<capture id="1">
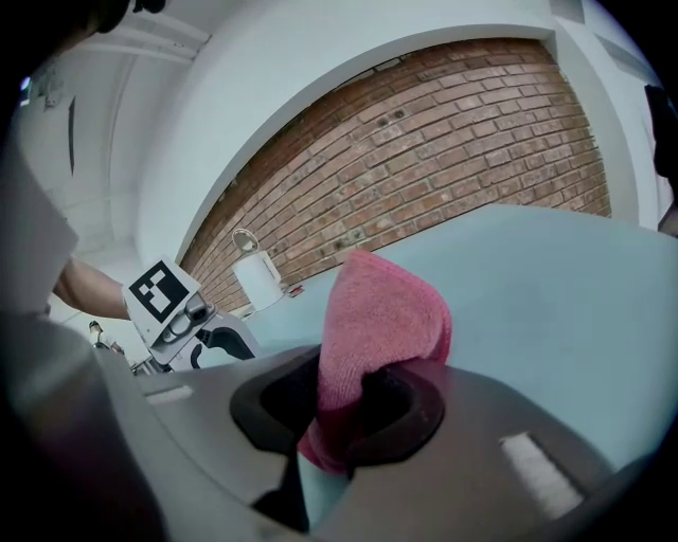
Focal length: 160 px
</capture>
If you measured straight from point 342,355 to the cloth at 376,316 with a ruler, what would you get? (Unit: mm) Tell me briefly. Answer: Roughly 28 millimeters in a straight line.
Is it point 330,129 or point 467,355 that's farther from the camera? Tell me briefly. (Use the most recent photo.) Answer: It would be point 330,129.
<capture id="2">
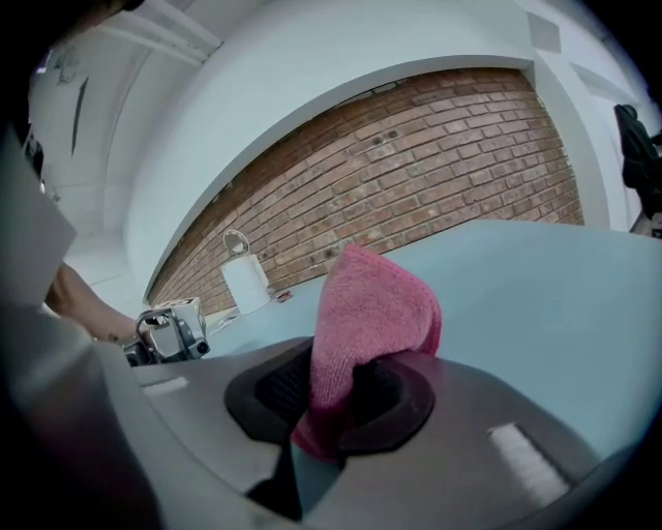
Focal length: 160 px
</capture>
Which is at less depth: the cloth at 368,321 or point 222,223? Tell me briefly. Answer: The cloth at 368,321 is nearer.
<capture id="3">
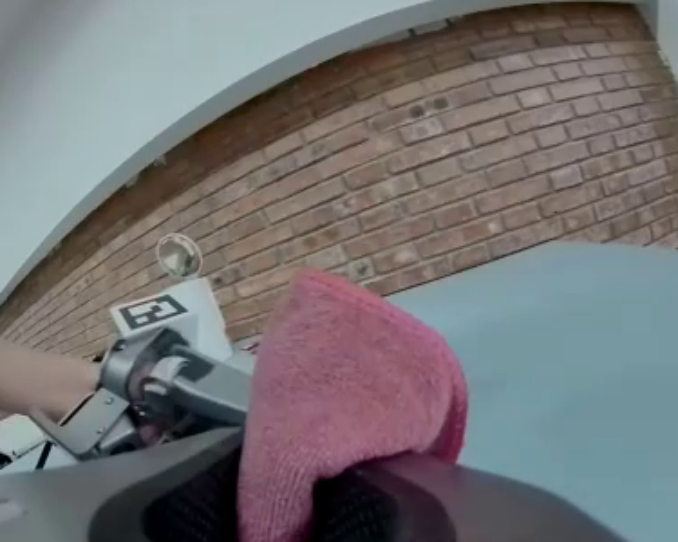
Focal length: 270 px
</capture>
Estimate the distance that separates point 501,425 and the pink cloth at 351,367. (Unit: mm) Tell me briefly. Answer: Close to 163 millimeters.
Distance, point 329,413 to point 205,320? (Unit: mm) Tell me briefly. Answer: 586 millimeters
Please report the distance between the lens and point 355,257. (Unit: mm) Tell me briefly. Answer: Approximately 731 millimeters.
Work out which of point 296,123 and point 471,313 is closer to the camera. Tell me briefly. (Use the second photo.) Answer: Looks like point 471,313.
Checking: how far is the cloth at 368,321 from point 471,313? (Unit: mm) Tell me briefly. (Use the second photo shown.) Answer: It comes to 137 millimeters.
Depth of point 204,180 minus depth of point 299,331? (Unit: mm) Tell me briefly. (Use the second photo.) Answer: by 367 millimeters
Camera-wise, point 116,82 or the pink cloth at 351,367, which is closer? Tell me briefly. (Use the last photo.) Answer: It's the pink cloth at 351,367.
